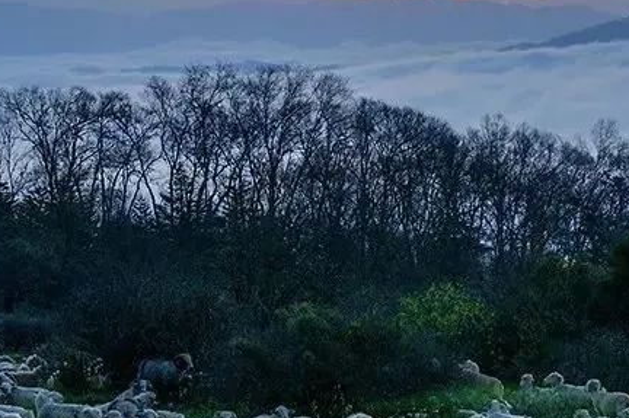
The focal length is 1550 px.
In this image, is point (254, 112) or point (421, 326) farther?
point (254, 112)

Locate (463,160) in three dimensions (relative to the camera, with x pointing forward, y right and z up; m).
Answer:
(75.83, 7.33, 2.35)

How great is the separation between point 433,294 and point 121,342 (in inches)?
512

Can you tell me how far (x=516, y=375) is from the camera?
149 ft

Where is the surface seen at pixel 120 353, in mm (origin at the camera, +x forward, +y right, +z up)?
(36810, -4495, -3337)

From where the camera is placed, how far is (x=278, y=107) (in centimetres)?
7777

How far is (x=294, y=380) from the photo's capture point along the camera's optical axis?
32576mm

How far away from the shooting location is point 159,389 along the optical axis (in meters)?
35.3

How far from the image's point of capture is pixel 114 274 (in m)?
42.5

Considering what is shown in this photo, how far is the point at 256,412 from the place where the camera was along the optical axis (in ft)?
106

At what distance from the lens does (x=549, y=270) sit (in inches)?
1929

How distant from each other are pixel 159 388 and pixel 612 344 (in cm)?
1304

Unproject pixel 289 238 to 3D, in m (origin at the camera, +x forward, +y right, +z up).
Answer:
(60.66, -0.97, -1.12)

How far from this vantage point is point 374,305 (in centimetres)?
4362

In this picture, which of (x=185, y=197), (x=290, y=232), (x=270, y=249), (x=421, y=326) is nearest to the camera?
(x=421, y=326)

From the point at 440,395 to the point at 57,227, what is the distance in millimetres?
35537

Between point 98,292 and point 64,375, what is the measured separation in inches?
106

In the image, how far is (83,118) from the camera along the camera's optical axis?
79844 millimetres

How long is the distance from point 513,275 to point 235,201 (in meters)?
21.2

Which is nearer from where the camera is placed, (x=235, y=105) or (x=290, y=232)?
(x=290, y=232)

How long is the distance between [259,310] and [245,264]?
35.0 feet

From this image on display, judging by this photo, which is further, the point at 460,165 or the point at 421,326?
the point at 460,165

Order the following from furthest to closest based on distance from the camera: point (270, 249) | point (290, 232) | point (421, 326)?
point (290, 232), point (270, 249), point (421, 326)
